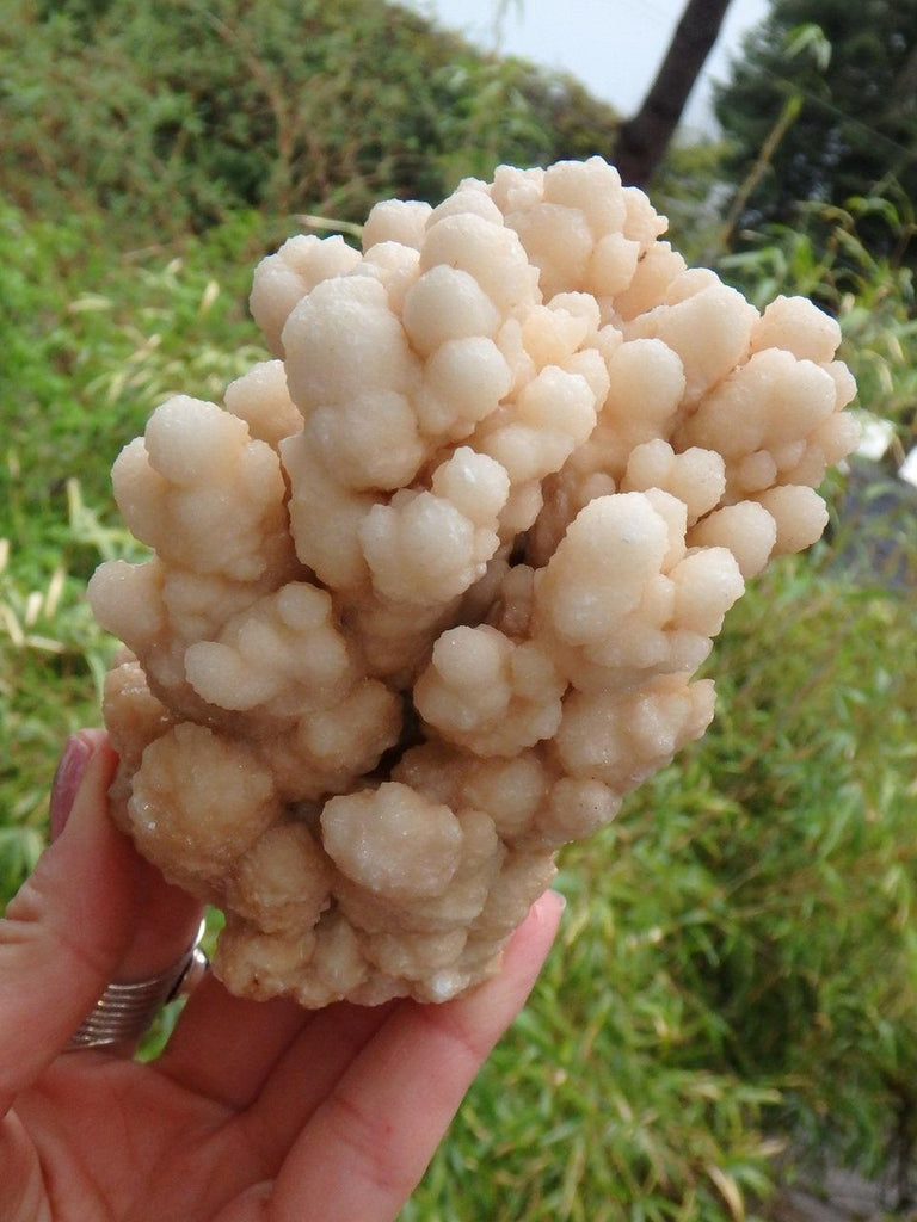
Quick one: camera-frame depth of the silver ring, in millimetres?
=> approximately 229 mm
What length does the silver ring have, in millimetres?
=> approximately 23 mm
